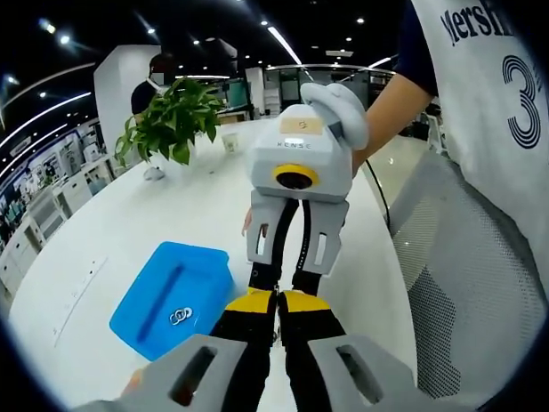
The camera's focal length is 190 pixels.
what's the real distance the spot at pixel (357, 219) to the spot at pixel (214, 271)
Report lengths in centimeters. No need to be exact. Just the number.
27

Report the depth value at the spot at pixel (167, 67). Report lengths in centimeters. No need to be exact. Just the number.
102

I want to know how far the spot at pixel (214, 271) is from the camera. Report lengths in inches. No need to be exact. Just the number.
10

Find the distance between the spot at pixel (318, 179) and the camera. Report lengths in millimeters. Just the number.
115

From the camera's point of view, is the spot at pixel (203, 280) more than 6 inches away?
Yes.

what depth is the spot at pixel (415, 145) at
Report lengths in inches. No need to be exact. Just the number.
137

